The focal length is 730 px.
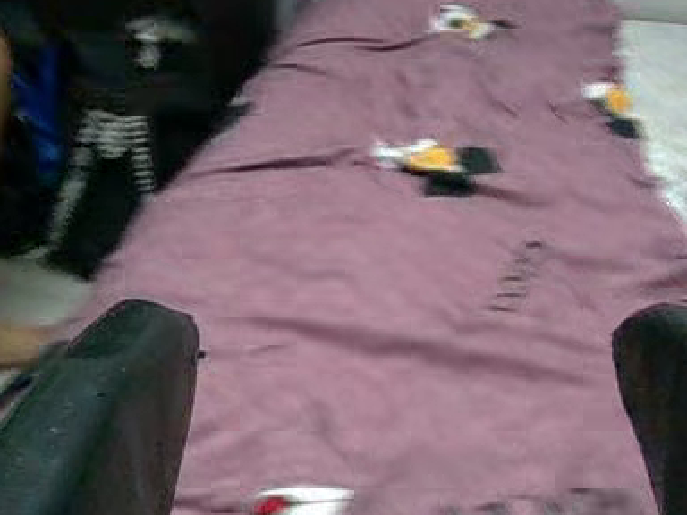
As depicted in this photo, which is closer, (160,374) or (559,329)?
(160,374)

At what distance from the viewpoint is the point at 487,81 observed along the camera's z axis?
0.92 metres

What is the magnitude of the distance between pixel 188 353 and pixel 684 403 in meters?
0.06

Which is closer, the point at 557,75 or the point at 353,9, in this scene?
the point at 557,75

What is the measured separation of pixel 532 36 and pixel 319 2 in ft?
1.12

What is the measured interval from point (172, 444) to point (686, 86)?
1.10 m

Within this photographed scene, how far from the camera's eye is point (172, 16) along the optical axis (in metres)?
1.16

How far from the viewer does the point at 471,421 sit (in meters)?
0.42

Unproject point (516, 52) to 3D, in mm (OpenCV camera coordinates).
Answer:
(241, -286, 1023)

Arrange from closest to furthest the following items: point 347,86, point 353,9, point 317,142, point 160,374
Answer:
1. point 160,374
2. point 317,142
3. point 347,86
4. point 353,9

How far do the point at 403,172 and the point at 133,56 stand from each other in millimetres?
650

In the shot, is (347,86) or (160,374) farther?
(347,86)

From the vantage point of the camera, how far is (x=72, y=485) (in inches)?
2.41

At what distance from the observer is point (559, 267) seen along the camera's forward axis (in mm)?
595

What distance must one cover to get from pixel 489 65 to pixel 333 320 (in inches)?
22.57

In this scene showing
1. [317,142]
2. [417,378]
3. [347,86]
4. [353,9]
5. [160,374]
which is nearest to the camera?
[160,374]

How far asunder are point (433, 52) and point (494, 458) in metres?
0.75

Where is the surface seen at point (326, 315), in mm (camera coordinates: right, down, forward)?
(-12, 43, 536)

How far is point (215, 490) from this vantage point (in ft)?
1.31

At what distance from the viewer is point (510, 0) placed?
1.16 meters

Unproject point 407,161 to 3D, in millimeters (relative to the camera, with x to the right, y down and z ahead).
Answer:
(65, -98, 751)

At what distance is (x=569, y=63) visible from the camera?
0.99m

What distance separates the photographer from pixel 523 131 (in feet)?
2.71
